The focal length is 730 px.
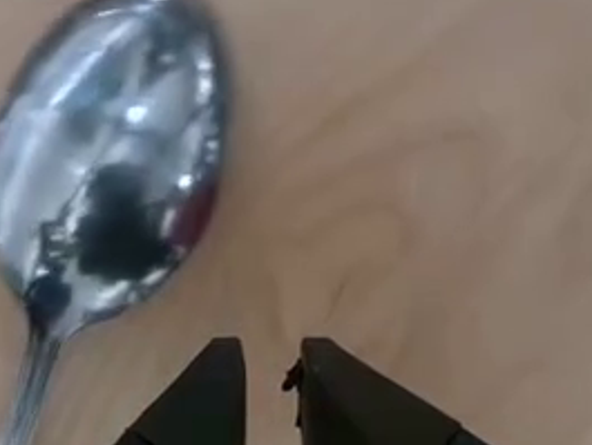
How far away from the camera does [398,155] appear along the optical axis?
13.5cm

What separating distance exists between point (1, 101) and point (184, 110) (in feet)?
0.11

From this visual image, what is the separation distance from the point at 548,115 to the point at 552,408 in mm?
57

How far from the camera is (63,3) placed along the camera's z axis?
0.398ft

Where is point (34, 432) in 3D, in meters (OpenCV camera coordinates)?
(-0.049, 0.040, 0.130)

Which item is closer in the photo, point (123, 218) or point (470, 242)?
point (123, 218)

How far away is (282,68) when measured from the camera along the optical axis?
129mm

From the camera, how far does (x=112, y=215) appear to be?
0.12 meters

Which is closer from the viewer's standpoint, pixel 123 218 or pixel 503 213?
pixel 123 218

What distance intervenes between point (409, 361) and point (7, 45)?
0.09m

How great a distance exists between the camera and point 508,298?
14.3 centimetres

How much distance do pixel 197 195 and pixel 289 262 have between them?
0.02 metres

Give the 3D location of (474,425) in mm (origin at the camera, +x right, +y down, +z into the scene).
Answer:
(34, 40, 145)

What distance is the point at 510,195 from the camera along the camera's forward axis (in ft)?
0.46

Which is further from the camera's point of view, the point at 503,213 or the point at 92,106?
the point at 503,213

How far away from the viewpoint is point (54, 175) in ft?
0.38

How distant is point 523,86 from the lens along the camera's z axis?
0.453ft

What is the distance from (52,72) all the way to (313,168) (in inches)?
1.91

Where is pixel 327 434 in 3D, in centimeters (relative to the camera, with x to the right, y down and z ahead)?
(0.3, 2.5, 8.5)

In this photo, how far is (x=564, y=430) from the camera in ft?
0.49
